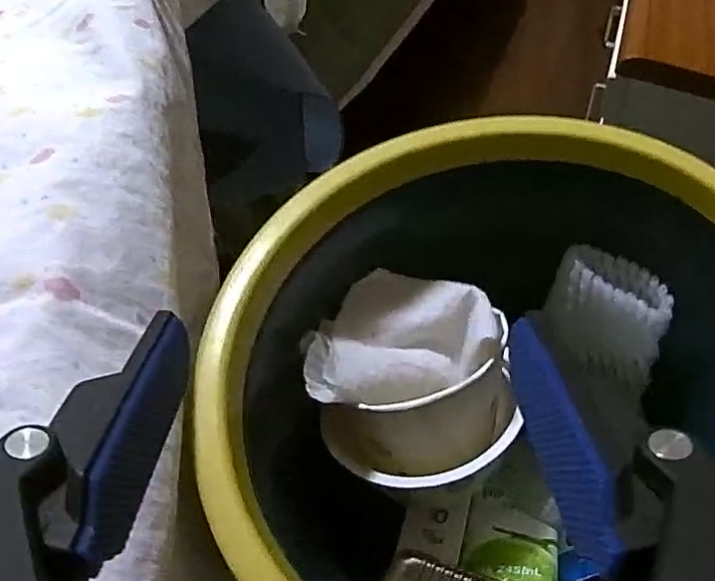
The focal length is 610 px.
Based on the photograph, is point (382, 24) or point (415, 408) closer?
point (415, 408)

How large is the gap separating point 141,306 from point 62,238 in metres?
0.032

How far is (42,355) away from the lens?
5.83 inches

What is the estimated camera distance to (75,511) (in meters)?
0.073

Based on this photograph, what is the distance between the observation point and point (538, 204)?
26.2 centimetres

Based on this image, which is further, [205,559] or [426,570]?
[426,570]

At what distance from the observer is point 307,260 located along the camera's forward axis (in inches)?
9.38

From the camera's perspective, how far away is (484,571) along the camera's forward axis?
265mm

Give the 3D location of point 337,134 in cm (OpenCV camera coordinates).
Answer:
(-1.8, -13.7, 52.9)

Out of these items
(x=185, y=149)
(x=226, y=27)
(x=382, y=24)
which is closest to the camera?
(x=185, y=149)

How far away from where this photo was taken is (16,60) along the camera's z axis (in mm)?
233

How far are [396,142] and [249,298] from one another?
0.297ft

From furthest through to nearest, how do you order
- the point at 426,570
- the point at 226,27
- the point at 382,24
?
the point at 382,24 → the point at 226,27 → the point at 426,570

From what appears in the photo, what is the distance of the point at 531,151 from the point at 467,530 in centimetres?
18.9

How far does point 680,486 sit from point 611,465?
0.011m

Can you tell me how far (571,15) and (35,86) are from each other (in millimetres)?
1627

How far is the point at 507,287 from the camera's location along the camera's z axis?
11.38 inches

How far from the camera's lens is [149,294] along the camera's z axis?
182mm

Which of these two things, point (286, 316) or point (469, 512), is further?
point (469, 512)

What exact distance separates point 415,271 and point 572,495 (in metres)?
0.196

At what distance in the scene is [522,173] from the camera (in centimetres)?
25.5

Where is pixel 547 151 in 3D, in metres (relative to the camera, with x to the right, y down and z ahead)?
(0.081, -0.057, 0.248)

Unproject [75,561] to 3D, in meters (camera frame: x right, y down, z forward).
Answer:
(-0.035, 0.037, 0.068)
